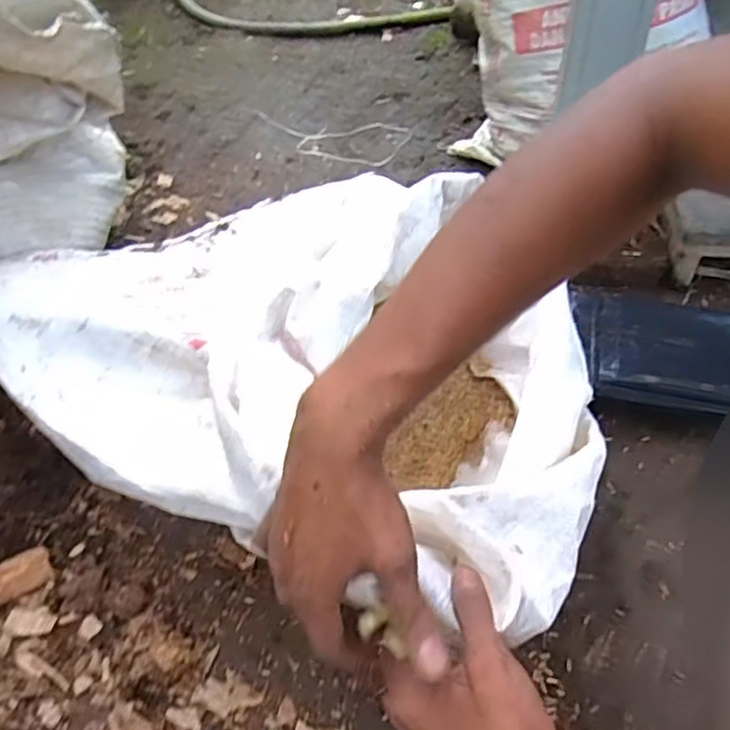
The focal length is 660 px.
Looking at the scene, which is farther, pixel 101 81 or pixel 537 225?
pixel 101 81

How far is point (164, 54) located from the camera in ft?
4.20

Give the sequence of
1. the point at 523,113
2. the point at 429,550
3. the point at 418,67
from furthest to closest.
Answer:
the point at 418,67 → the point at 523,113 → the point at 429,550

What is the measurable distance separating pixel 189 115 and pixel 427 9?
1.920ft

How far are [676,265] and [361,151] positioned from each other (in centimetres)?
51.0

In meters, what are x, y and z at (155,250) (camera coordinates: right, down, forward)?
(-0.237, -0.132, 0.750)

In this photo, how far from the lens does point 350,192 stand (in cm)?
84.4

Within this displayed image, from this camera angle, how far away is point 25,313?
573 millimetres

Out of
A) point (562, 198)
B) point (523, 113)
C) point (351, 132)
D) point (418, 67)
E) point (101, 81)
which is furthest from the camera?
point (418, 67)

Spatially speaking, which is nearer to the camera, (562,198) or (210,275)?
(562,198)

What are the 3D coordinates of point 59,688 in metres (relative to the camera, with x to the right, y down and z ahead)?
(-0.233, 0.246, 0.533)

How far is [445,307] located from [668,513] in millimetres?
413

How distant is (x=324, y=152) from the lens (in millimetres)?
1033

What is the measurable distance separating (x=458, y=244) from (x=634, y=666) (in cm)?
40.3

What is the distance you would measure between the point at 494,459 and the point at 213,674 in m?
0.29

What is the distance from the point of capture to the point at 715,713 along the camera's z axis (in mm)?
517

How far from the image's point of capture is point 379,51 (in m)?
1.25

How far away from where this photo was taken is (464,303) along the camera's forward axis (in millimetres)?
320

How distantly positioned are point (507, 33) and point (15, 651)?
878mm

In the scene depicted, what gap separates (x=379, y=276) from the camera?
49.4 centimetres

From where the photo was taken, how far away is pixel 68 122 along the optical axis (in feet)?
2.43

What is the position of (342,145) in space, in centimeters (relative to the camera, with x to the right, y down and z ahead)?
(-3.6, -35.8, 104.9)

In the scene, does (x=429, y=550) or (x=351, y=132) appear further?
(x=351, y=132)
